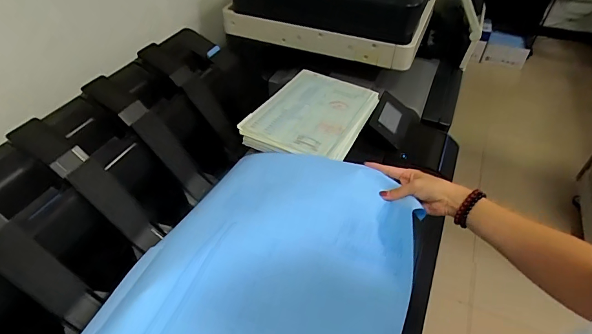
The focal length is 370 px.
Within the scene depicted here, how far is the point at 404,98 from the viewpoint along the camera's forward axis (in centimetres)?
127.8

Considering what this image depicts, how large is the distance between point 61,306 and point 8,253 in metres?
0.114

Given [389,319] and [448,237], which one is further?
[448,237]

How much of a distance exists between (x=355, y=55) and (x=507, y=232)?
70.3 cm

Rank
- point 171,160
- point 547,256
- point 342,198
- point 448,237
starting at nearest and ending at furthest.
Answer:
1. point 547,256
2. point 342,198
3. point 171,160
4. point 448,237

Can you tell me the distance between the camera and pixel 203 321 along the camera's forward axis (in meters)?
0.516

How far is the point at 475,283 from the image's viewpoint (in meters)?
1.527

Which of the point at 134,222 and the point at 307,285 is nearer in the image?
the point at 307,285

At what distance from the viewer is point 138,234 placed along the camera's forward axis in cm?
70.0

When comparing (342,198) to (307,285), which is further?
(342,198)

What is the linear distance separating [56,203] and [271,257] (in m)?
0.387

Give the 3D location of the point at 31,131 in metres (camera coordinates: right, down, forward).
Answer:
(-0.447, -0.059, 0.631)

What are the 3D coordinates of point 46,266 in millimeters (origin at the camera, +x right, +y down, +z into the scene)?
(-385, 153, 578)

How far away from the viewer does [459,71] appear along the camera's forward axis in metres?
1.286

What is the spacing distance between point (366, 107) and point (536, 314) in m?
1.274

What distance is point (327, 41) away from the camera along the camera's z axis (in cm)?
109.2

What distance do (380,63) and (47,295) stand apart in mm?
951

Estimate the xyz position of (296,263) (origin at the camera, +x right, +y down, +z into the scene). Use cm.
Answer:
(0.2, 15.0, 58.1)

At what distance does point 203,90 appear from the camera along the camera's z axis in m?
0.884

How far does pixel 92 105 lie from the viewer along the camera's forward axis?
75.3cm

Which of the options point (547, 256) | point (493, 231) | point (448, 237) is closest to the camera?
point (547, 256)

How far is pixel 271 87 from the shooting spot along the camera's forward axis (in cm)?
136.0

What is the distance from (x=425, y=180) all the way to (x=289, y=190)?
23.2 centimetres
